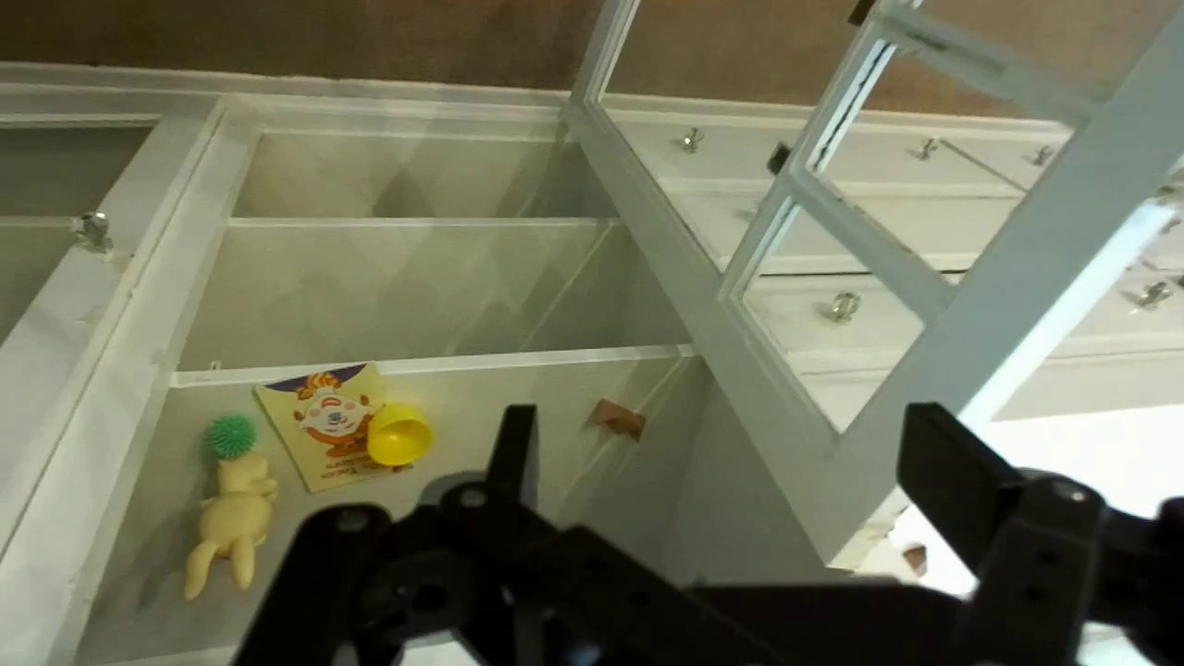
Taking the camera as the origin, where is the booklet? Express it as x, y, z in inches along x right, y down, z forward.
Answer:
[-9.9, 3.3, 25.0]
